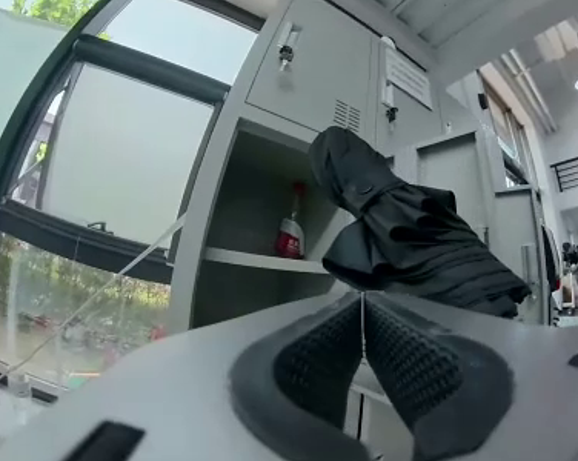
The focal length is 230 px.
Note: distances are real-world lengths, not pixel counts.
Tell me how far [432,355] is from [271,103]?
1.394ft

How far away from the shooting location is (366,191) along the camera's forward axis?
0.566ft

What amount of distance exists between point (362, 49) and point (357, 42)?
0.028m

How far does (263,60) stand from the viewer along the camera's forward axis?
382mm

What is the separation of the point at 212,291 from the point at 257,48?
2.083 ft

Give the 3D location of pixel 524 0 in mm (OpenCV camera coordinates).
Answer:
(1336, -1370, 462)

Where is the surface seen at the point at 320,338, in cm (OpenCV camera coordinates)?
(1.0, 4.1, 8.7)

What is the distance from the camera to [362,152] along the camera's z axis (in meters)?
0.203

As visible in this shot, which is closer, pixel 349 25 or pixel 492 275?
pixel 492 275

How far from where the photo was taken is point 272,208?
0.772 meters

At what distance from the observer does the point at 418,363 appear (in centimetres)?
7.0

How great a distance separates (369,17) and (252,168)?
137.3cm

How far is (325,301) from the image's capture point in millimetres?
106

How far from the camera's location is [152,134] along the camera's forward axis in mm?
985

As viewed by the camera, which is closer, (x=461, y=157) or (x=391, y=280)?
(x=391, y=280)

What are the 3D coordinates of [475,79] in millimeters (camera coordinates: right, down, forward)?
(2201, -1817, 1798)

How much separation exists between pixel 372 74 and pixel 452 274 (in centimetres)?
58.2

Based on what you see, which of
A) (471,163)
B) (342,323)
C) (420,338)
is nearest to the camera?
(420,338)

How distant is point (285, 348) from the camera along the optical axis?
0.074m

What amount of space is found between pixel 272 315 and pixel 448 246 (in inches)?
4.30

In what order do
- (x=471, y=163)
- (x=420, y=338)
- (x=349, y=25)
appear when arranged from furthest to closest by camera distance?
(x=349, y=25) → (x=471, y=163) → (x=420, y=338)

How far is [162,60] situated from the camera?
0.945 m

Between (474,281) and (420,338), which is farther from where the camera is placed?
(474,281)
